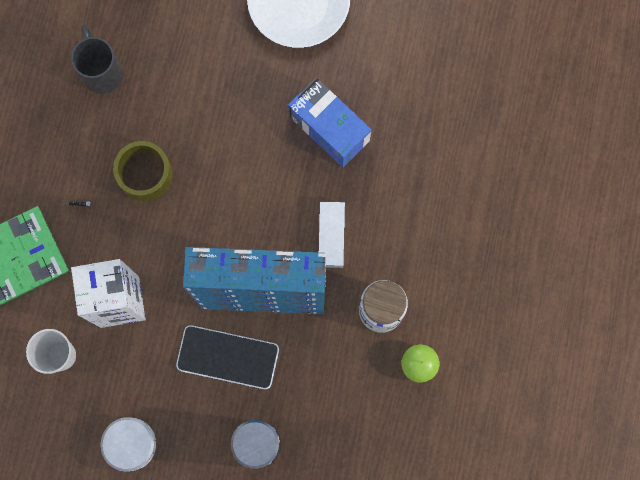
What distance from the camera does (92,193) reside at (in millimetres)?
2050

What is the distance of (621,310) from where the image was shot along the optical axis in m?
2.01

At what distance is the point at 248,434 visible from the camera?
73.76 inches

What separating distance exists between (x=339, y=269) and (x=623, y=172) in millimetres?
504

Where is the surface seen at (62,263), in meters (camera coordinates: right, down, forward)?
(-0.425, 0.039, 2.021)

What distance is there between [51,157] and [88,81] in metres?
0.15

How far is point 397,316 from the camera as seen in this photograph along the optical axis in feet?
6.21

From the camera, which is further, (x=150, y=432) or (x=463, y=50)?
(x=463, y=50)

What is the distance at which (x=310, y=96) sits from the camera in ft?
6.57

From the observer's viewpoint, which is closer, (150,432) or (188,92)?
(150,432)

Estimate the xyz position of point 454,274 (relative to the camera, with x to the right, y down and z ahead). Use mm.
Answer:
(222, 57, 2025)

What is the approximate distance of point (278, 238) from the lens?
203.6 centimetres

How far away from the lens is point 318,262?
68.64 inches

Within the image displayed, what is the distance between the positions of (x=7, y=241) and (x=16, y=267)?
4.7cm

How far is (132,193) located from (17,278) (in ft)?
0.78

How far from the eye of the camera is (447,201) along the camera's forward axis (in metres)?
2.05
